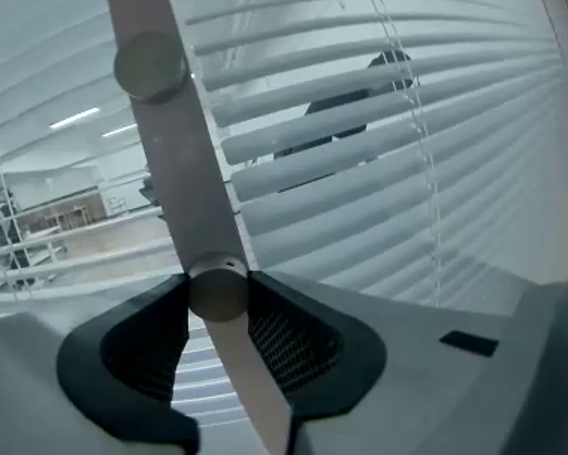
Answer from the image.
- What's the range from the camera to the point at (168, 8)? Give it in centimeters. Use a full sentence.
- The camera sees the point at (168, 8) at a depth of 6.5cm.
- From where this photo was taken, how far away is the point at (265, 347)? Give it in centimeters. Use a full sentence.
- The point at (265, 347) is at a depth of 10.1cm.
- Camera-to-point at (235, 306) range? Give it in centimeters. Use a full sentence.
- The depth at the point at (235, 306) is 10.0cm.
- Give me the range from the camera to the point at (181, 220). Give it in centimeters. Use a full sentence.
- The distance between the lens and the point at (181, 220) is 9.5cm.
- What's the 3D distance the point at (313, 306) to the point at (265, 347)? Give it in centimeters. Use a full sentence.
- The direct distance between the point at (313, 306) and the point at (265, 347) works out to 4.0cm.
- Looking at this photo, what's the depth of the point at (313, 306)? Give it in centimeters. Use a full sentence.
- Seen from the camera, the point at (313, 306) lies at a depth of 7.8cm.
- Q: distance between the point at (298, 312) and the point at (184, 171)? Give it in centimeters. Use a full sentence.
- A straight line from the point at (298, 312) to the point at (184, 171) would be 7.2cm long.
